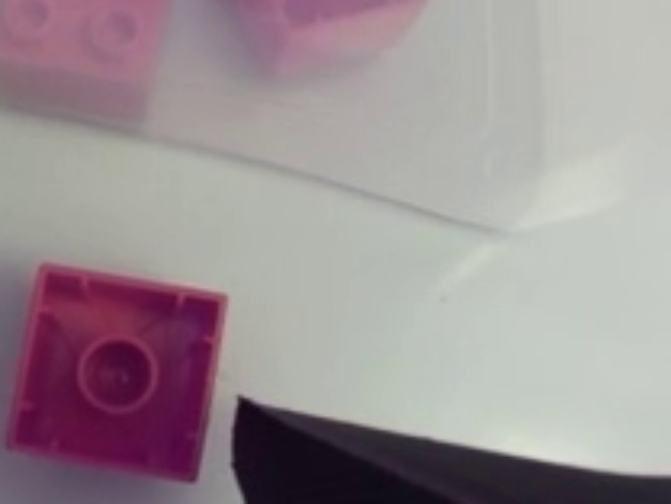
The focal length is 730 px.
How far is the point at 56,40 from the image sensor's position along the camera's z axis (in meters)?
0.122

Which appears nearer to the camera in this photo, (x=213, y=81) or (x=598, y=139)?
(x=213, y=81)

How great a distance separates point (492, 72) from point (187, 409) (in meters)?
0.107

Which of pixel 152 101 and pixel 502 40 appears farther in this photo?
pixel 502 40

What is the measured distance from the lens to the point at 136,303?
0.119 meters

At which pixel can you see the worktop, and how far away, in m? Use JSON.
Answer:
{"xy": [621, 428], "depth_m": 0.163}

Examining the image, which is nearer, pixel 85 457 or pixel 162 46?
pixel 85 457

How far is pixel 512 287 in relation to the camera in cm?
16.1

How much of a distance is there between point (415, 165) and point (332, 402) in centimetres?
5.4

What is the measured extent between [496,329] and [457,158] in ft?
0.124

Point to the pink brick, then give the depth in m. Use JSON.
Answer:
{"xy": [120, 367], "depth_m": 0.116}

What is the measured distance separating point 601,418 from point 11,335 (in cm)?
13.3

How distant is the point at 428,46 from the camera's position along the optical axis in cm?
16.8

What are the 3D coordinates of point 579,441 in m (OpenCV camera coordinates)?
(0.059, 0.042, 0.160)

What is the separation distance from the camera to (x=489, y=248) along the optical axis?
162 mm

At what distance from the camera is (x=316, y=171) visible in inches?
6.03

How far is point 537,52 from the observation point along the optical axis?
177 millimetres

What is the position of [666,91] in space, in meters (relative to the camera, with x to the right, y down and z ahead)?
(0.097, -0.042, 0.189)

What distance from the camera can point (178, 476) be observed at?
115mm
